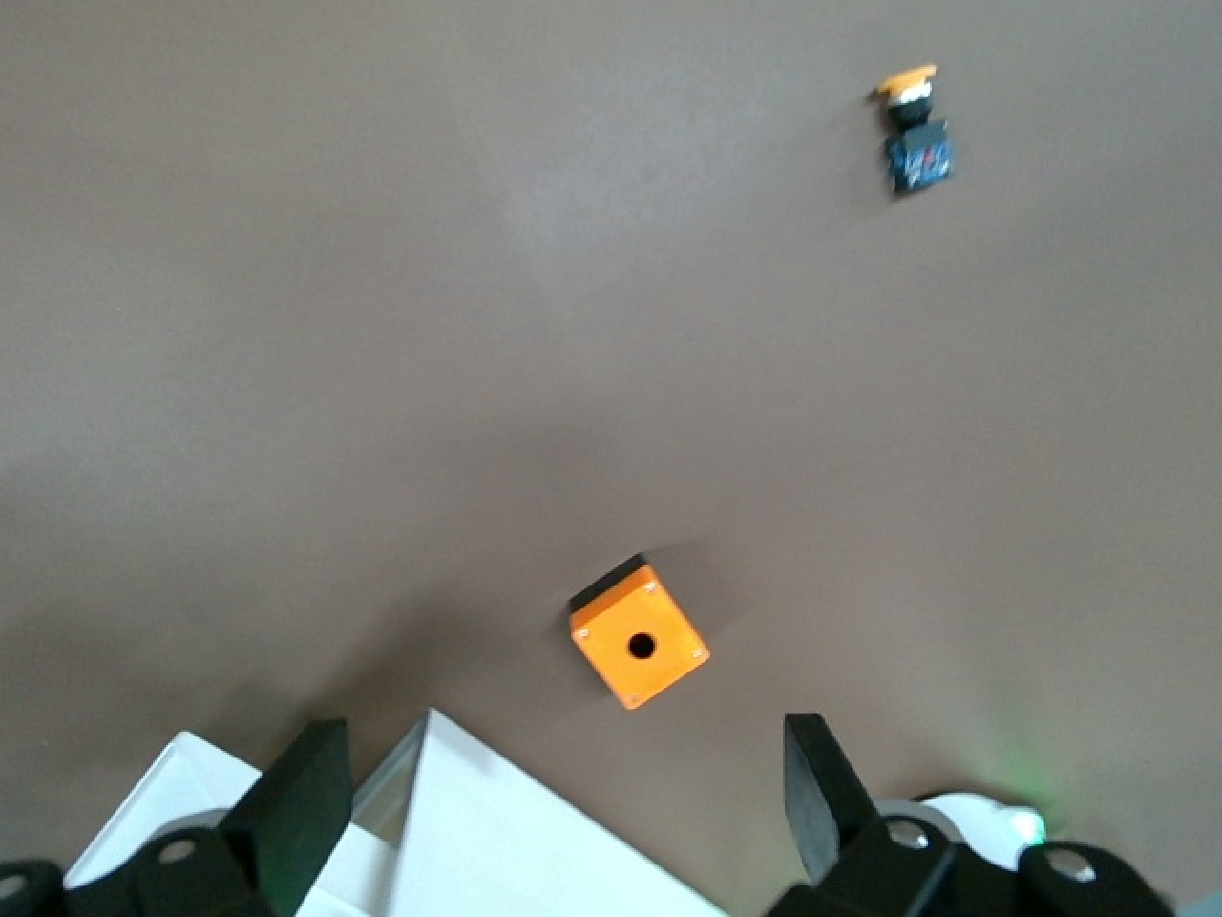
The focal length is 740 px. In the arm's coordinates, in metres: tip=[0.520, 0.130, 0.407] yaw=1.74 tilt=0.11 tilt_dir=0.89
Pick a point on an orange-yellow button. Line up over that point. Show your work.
Orange-yellow button: at (631, 629)
Spot straight below the gripper: (557, 436)
Error right in the image ≈ 0.049 m
Error up in the image ≈ -0.132 m
Image right, in the arm's axes = (cos(yaw), sin(yaw)) = (cos(1.74), sin(1.74)) = (-0.168, 0.986)
Image up, in the arm's axes = (-sin(yaw), cos(yaw)) = (-0.986, -0.168)
Move = error right * image right + error up * image up = 0.049 * (-0.168, 0.986) + (-0.132) * (-0.986, -0.168) = (0.122, 0.070) m
Goal = tip + move = (0.520, 0.130) + (0.122, 0.070) = (0.642, 0.200) m
Distance to move = sqrt(0.122^2 + 0.070^2) = 0.141 m
Lined up already (within 0.02 m)? 0.141 >= 0.02, so no
